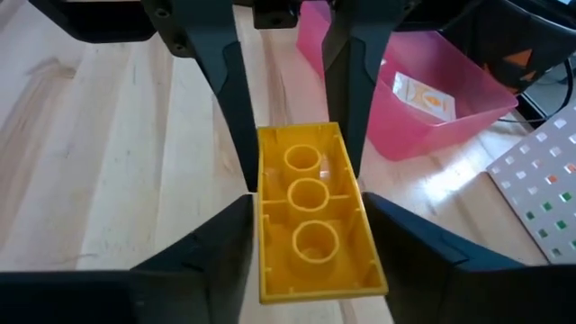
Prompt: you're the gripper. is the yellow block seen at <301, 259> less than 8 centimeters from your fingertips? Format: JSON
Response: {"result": true}

